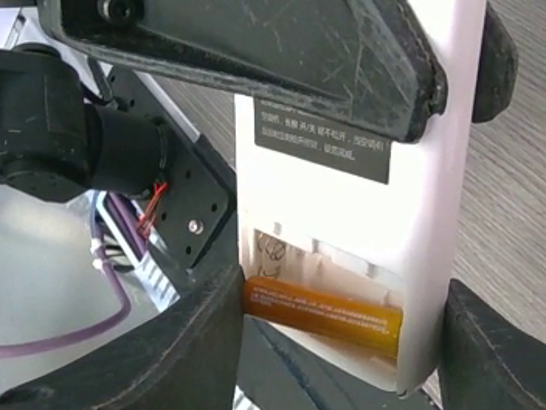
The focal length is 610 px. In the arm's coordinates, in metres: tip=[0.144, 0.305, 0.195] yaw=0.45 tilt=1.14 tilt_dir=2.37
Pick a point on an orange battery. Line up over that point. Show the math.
Orange battery: at (332, 316)
Where the gripper would land: (338, 287)
Gap right in the picture ≈ 0.011 m
Gap up in the picture ≈ -0.007 m
Picture right, in the arm's axes = (cos(yaw), sin(yaw)) = (cos(0.45), sin(0.45)) = (0.900, 0.435)
Picture up, in the arm's axes = (-sin(yaw), cos(yaw)) = (-0.435, 0.900)
Move = gap right × picture right + gap up × picture up = 0.011 × (0.900, 0.435) + (-0.007) × (-0.435, 0.900) = (0.013, -0.002) m
Target = tip + move = (0.144, 0.305) + (0.013, -0.002) = (0.157, 0.303) m
Distance to move = √(0.013² + (-0.002)²) = 0.013 m
Lined up already (within 0.02 m)? 0.013 < 0.02, so yes
